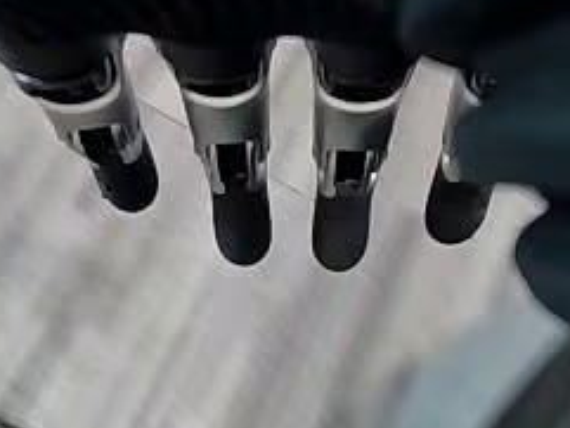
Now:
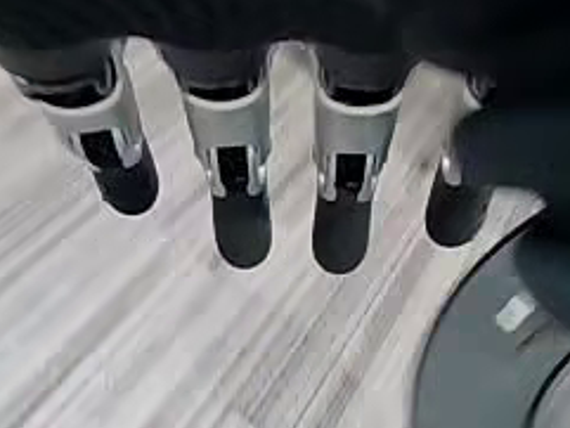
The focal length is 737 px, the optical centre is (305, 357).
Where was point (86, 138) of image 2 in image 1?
on the gripper
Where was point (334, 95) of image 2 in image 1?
on the gripper
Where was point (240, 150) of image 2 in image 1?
on the gripper
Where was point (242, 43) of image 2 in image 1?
on the gripper
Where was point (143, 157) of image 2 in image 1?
on the gripper
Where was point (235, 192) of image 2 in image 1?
on the gripper
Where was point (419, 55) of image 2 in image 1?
on the gripper
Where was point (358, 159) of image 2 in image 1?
on the gripper
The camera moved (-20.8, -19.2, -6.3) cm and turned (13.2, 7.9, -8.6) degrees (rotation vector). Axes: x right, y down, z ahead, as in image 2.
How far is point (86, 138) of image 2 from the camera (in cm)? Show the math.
Same point in image 1: it moves with the camera, so can't triangulate
Depth by eye ≈ 15.2 cm
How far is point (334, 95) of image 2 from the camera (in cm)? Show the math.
Same point in image 1: it moves with the camera, so can't triangulate
Depth by eye ≈ 14.1 cm
